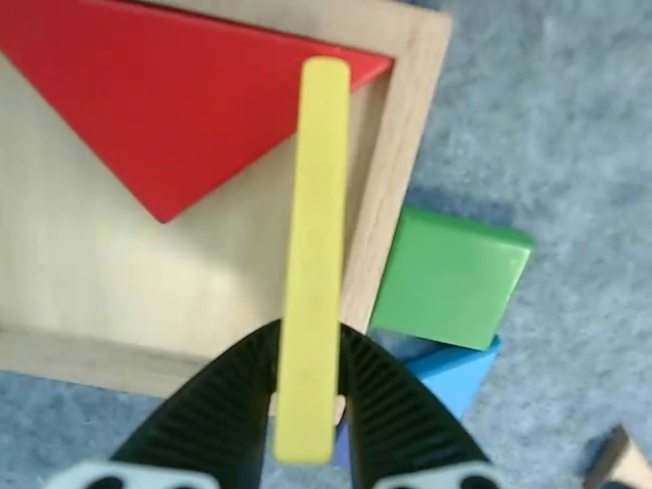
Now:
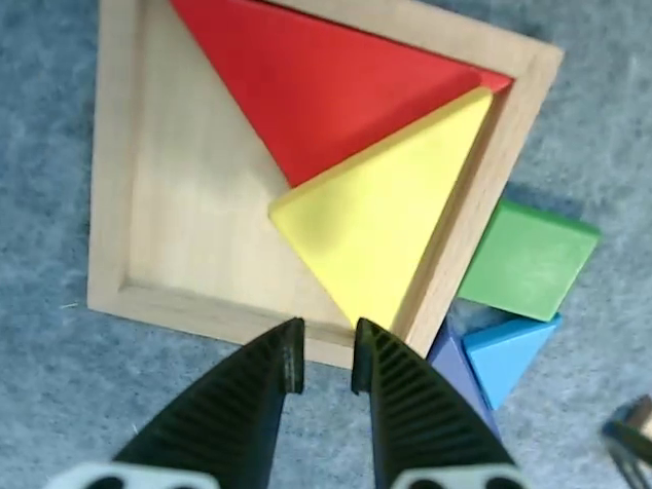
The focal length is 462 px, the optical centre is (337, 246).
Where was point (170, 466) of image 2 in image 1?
on the gripper
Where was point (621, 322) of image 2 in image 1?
[579, 342]
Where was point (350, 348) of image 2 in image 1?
hidden
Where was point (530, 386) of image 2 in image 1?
[480, 420]
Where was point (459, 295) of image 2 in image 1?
[373, 324]
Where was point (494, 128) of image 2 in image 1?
[380, 123]
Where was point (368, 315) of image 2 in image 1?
hidden
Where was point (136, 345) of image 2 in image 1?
[24, 394]
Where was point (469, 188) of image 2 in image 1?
[362, 197]
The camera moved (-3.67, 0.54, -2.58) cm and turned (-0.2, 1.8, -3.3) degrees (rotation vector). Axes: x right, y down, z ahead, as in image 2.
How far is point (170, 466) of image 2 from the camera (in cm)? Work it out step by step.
Match in image 1: it moves with the camera, so can't triangulate
Depth ≈ 7.6 cm
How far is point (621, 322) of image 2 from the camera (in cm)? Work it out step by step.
Match in image 1: (579, 342)
Lens distortion: small
Without the rotation = (579, 342) rotated by (0.2, -1.8, 3.3) degrees = (555, 352)
Parallax in x = 555 − 621 = -66 px
Pixels from centre = 555 − 337 = 218 px
Depth = (focal length × move right − pixels from centre × move ahead) / parallax = (462 × (-3.67) − 218 × (-2.58)) / (-66) = (-1695.54 − (-562.44)) / (-66) = -1133.1 / (-66) = 17.2 cm
